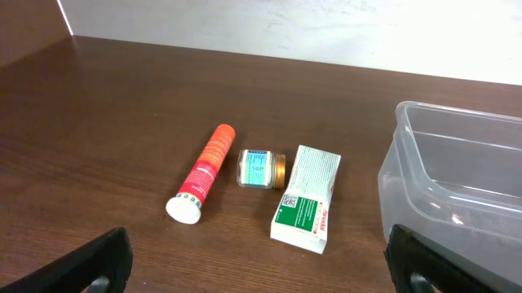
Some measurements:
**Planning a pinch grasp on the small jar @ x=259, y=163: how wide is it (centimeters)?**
I'd say 5.0 cm.

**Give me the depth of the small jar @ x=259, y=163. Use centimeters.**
Approximately 28.4 cm.

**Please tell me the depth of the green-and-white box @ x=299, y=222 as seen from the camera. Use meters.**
About 0.241 m from the camera.

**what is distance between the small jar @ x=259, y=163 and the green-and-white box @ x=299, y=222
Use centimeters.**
They're about 7.6 cm apart.

